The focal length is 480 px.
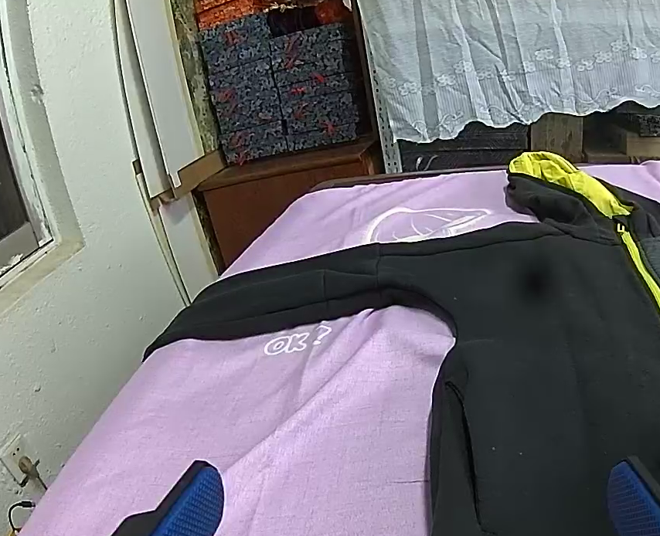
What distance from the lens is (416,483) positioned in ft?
0.802

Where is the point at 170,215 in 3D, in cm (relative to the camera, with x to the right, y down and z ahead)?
(-51.9, -17.8, 147.6)

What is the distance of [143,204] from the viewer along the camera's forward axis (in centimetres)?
137.0

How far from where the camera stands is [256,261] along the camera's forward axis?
0.591m

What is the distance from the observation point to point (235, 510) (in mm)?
256

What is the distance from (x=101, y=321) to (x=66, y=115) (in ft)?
1.847

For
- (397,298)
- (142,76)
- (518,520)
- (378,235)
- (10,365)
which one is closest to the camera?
(518,520)

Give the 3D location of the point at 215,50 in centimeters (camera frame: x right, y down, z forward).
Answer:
(-42.2, -75.4, 150.4)

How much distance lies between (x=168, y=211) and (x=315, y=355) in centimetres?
123.2

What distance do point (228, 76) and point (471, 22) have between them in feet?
2.729

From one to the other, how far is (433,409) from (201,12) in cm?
165.4

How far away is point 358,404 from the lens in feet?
1.043

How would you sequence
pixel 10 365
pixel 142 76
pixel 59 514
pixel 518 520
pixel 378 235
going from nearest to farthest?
pixel 518 520, pixel 59 514, pixel 378 235, pixel 10 365, pixel 142 76

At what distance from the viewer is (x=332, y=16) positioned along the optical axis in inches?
56.36

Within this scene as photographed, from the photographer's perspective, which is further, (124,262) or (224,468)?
(124,262)

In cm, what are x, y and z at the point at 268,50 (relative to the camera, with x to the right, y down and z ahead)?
(-22.6, -71.8, 145.5)

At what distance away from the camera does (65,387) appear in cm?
104.5

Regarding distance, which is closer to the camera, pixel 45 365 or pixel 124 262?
pixel 45 365

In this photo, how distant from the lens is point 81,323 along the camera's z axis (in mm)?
1125

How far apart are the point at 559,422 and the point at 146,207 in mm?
1369

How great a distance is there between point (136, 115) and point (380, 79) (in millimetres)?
719

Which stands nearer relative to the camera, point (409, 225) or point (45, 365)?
point (409, 225)

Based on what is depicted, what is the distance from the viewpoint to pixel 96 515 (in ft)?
0.884
